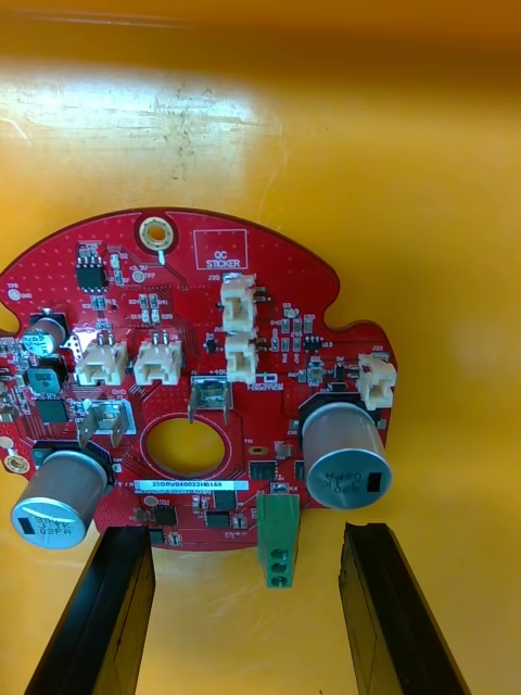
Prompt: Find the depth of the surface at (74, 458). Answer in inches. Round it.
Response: approx. 4 inches

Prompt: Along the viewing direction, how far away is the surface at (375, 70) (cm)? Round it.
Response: approx. 8 centimeters

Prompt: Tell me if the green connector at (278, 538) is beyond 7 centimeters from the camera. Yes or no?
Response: yes

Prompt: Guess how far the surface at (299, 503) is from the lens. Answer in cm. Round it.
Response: approx. 10 centimeters

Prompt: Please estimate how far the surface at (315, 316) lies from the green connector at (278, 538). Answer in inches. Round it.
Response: approx. 2 inches

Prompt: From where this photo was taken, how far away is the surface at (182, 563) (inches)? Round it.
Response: approx. 5 inches

